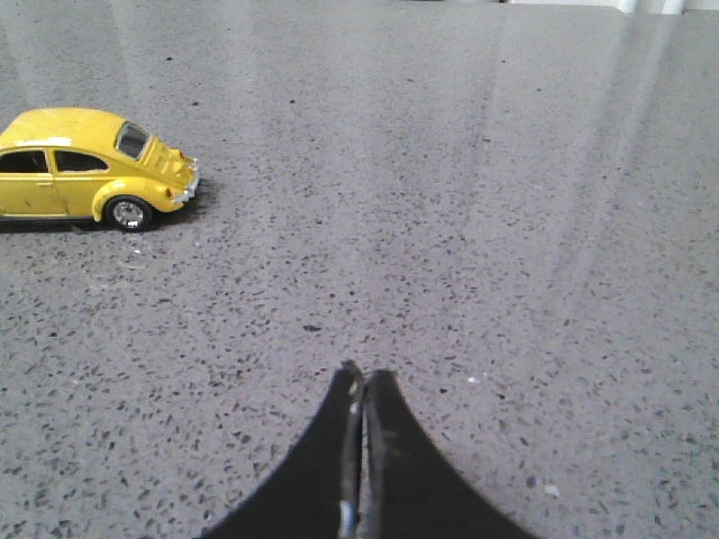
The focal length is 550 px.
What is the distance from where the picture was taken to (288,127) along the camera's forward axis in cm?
32.7

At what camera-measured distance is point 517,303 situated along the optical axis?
8.13 inches

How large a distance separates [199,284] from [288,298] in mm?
35

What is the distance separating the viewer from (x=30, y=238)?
231 mm

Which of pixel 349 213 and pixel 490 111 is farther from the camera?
pixel 490 111

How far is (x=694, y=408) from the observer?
0.170 metres

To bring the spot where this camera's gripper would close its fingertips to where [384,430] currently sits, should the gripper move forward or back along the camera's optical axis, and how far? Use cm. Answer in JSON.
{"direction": "back", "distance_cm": 3.1}

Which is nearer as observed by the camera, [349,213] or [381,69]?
[349,213]

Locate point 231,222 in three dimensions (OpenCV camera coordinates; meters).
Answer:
(-0.059, -0.015, 0.244)

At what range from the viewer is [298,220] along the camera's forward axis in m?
0.247

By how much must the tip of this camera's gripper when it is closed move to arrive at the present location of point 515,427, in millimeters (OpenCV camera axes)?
(44, 18, 45)

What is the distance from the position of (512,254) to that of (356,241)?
0.216 ft

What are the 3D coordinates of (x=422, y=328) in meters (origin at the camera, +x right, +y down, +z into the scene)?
(0.021, 0.025, 0.194)

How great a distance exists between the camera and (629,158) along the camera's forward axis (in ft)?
1.009

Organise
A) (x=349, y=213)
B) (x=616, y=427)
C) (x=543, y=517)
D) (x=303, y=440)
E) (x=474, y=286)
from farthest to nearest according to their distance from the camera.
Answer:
(x=349, y=213) → (x=474, y=286) → (x=616, y=427) → (x=543, y=517) → (x=303, y=440)

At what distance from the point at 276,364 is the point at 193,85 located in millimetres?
263

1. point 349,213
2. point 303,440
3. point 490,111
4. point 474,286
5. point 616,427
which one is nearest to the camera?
point 303,440

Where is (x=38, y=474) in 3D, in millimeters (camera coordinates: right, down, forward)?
(-85, 57, 146)

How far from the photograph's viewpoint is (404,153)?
30.5 centimetres

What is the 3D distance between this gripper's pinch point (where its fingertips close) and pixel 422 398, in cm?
5.6

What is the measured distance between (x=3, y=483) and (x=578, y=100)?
1.223 ft

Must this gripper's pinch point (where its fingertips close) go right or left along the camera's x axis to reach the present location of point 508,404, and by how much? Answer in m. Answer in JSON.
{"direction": "right", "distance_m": 0.043}

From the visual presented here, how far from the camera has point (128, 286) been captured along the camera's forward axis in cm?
20.7

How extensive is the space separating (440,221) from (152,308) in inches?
5.00

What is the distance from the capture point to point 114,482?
0.144 m

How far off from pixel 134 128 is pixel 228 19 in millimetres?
319

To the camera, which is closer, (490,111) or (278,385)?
(278,385)
